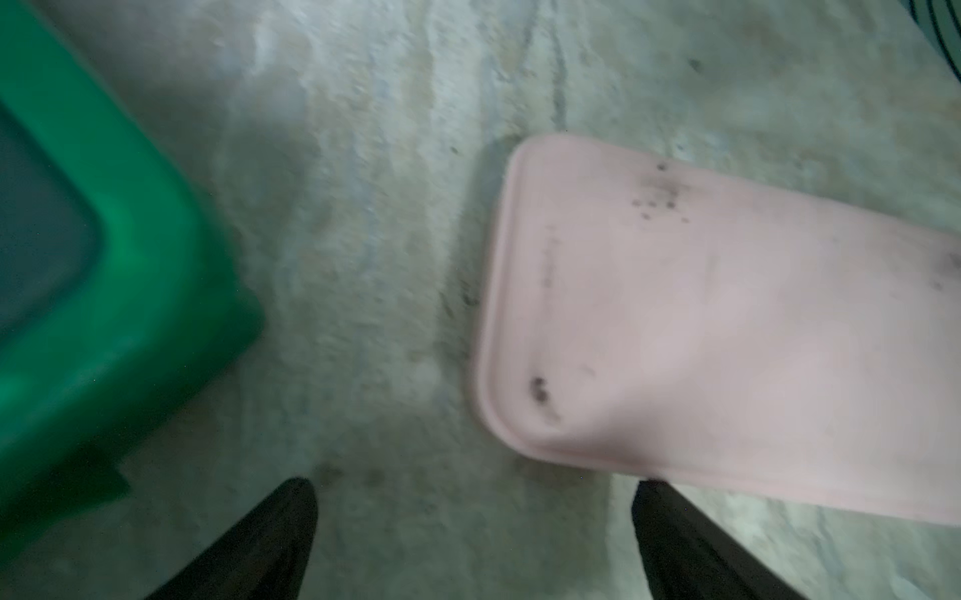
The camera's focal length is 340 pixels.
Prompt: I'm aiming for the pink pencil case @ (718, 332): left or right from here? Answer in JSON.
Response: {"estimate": "right"}

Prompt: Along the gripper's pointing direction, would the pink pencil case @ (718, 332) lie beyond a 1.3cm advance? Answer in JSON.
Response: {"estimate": true}

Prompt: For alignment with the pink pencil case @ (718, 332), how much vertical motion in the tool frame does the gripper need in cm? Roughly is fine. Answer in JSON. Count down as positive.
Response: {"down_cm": -3}

